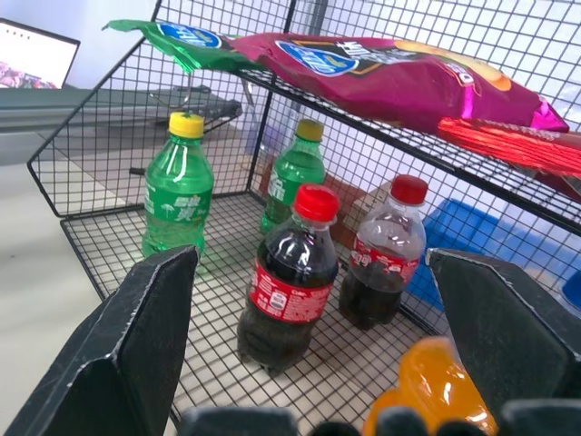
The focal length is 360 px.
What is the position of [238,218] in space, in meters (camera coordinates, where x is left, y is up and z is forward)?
(0.066, -0.004, 0.477)

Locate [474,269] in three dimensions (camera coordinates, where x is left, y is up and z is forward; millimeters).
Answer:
(-43, -12, 82)

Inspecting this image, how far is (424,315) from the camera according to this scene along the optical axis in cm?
38.6

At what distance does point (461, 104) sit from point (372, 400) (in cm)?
23.3

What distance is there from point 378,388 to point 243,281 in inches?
6.40

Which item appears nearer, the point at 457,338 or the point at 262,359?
the point at 457,338

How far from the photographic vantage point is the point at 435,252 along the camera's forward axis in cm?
9.9

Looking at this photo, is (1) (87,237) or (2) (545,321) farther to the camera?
(1) (87,237)

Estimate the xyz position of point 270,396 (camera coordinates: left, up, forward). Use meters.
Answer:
(0.013, -0.137, 0.270)

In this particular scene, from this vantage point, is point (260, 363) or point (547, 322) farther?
point (260, 363)

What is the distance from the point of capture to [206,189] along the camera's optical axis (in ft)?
1.038

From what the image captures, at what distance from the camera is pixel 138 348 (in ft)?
0.207

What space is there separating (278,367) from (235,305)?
0.082 meters

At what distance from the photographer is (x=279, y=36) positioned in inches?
8.48

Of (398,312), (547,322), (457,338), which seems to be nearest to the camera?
(547,322)

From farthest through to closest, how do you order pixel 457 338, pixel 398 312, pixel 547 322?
pixel 398 312
pixel 457 338
pixel 547 322

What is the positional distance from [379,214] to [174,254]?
266mm

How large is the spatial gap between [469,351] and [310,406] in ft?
0.725

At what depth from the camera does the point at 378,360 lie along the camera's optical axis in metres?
0.326

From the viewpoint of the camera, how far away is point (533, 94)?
0.695 ft

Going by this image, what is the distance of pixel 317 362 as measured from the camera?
307 millimetres

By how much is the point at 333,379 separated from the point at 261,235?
20.8 cm

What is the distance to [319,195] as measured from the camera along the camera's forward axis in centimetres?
23.8
